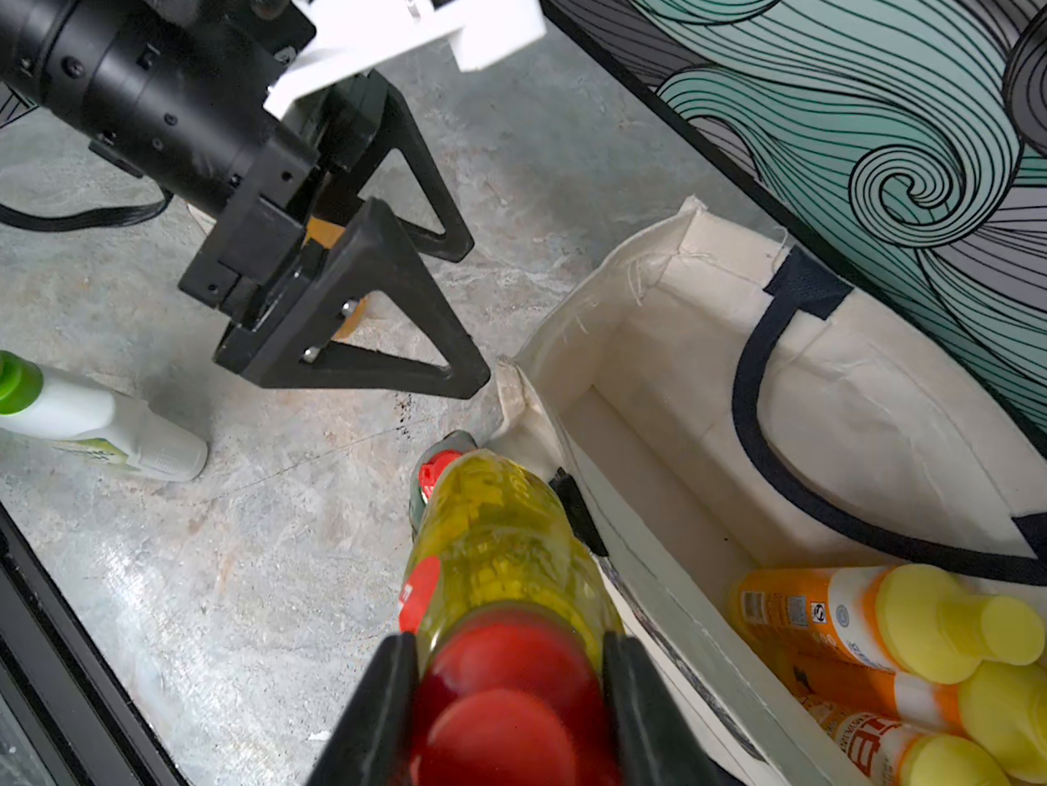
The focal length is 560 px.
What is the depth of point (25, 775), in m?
0.392
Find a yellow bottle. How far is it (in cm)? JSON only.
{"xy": [899, 619], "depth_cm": 29.8}
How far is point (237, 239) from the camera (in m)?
0.172
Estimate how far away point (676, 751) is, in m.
0.061
